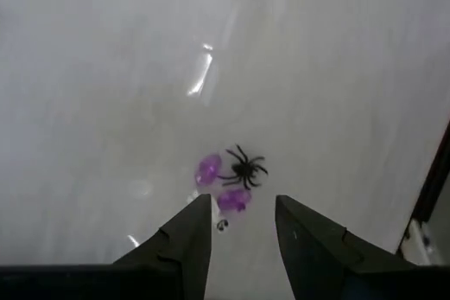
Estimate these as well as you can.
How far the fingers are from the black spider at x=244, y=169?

roughly 0.088 metres

